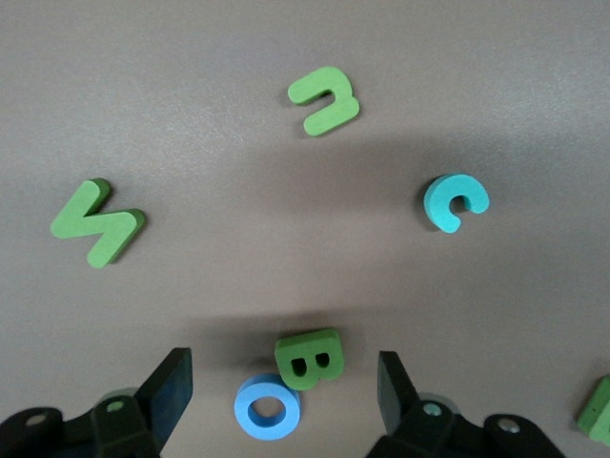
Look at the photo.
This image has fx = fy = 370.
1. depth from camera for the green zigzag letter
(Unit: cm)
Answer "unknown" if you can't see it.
Roughly 16.2 cm.
